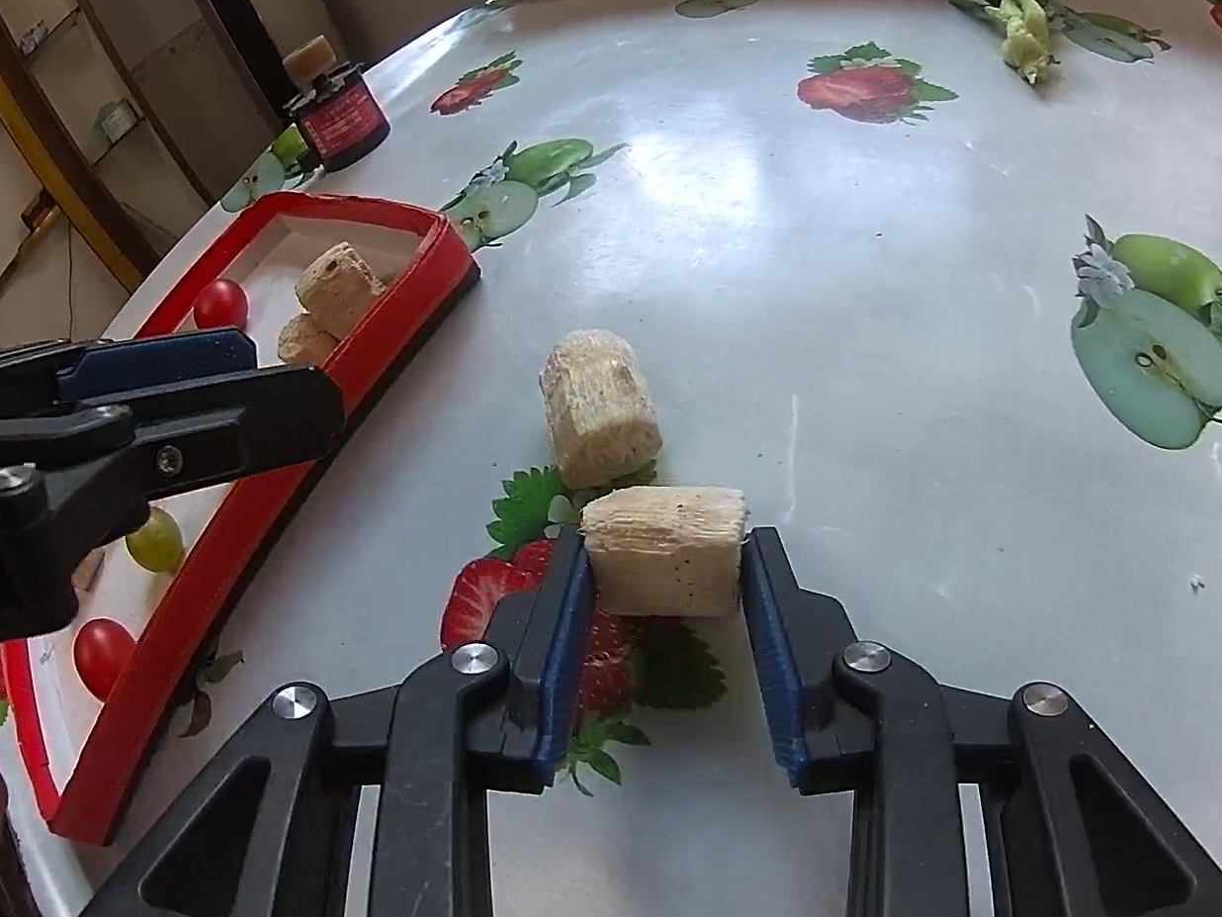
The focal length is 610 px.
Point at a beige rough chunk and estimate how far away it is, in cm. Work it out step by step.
Pixel: (661, 546)
Edges: (587, 550), (739, 552)
Size in the image = √((739 - 587)² + (552 - 550)²) = 152 px
Real size ≈ 2.7 cm
Distance from the camera = focal length · real size / size in the image = 610 · 2.7 / 152 = 10.8 cm
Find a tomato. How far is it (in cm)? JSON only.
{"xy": [222, 306], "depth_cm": 24.2}
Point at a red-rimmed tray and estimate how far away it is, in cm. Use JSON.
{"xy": [184, 618], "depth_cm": 13.8}
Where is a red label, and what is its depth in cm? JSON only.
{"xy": [349, 118], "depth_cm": 33.7}
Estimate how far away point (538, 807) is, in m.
0.11
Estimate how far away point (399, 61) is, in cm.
44.4
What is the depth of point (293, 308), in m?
0.25
